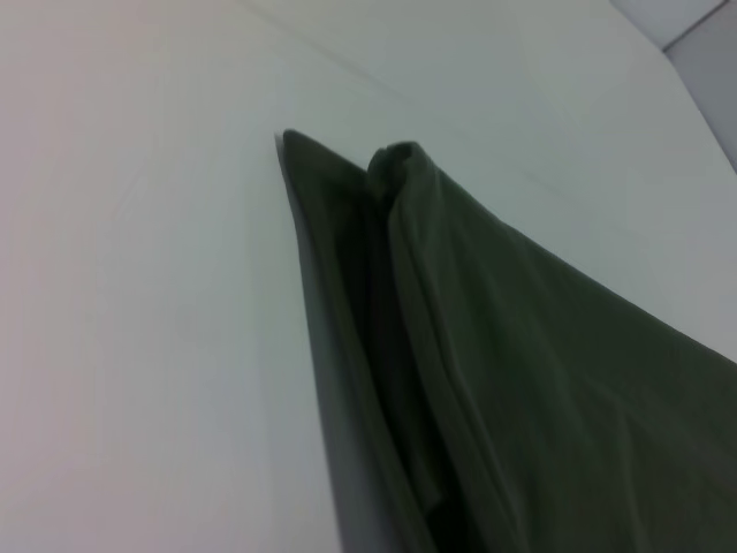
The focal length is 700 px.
**What is the depth value of point <513, 338>?**
The camera is 322 mm from point <513, 338>.

**In three-dimensional space, how far apart are point <513, 338> and point <600, 281>?**
I'd say 146 mm.

**Which of point <111, 74> and point <600, 281> is the camera farther from?**
That's point <600, 281>.

**In three-dimensional space, how far apart are point <548, 54> and point <183, 426>?**
It comes to 571 mm.

